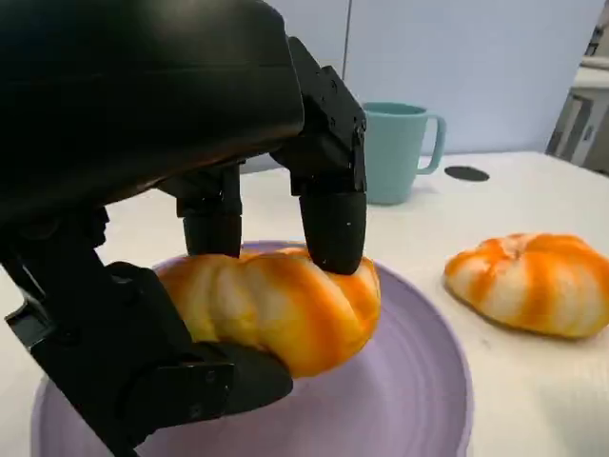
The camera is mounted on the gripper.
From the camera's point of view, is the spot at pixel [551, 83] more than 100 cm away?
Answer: No
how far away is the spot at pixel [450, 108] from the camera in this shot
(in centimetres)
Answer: 52.2 cm
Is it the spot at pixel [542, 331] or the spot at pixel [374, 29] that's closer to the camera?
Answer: The spot at pixel [542, 331]
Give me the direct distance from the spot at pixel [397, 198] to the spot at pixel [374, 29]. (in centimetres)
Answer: 21.0 cm
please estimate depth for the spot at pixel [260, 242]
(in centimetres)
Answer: 26.9 cm
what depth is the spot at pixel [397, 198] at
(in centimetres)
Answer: 39.7 cm
